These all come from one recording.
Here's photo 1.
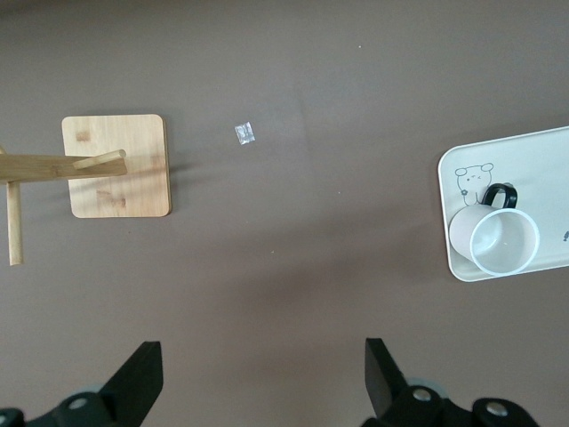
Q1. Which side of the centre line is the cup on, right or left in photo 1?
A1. Right

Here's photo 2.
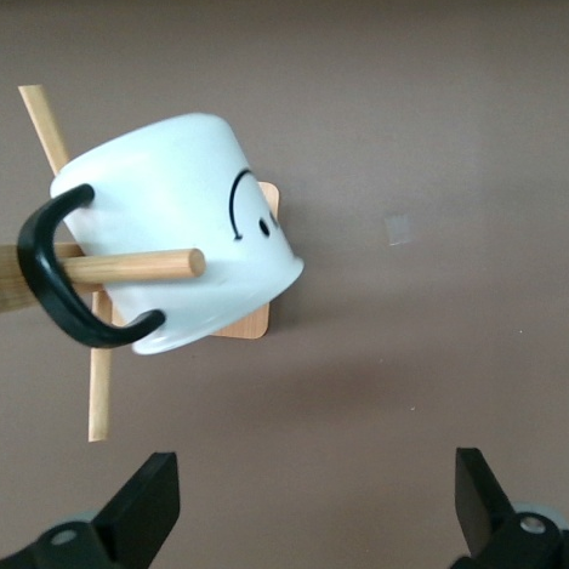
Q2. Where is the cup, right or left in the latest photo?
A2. Left

